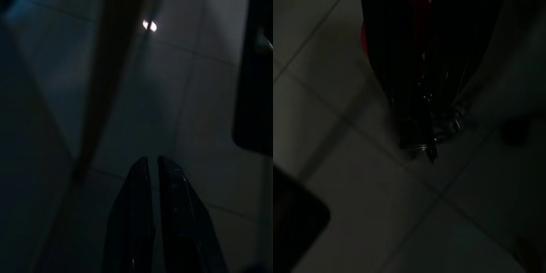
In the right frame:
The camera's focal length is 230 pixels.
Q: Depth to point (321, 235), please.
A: ~683 millimetres
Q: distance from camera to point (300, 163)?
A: ~670 millimetres
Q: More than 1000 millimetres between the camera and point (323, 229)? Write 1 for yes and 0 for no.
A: 0
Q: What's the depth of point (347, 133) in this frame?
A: ~667 millimetres
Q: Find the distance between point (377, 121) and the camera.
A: ~666 millimetres
